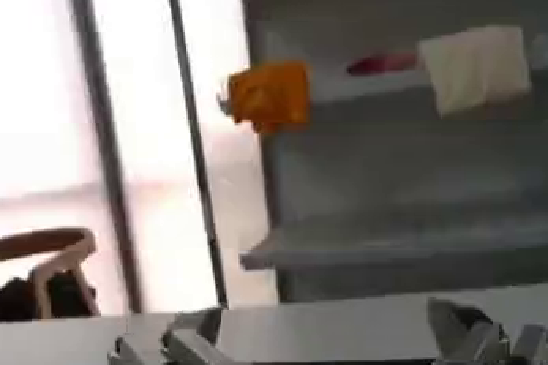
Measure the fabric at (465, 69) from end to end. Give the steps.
True span ≈ 18.8 cm
Edge pixels: (430, 78), (524, 57)
Span in the image = √((524 − 430)² + (78 − 57)²) = 96 px
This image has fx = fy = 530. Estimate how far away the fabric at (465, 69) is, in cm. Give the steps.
Depth = focal length × true span ÷ span in the image = 530 × 18.8 ÷ 96 = 103.8 cm
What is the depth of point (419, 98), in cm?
144.1
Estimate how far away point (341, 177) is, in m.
1.528
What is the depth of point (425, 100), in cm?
143.8
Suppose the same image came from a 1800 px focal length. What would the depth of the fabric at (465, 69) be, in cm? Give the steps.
Depth = focal length × true span ÷ span in the image = 1800 × 18.8 ÷ 96 = 352.5 cm
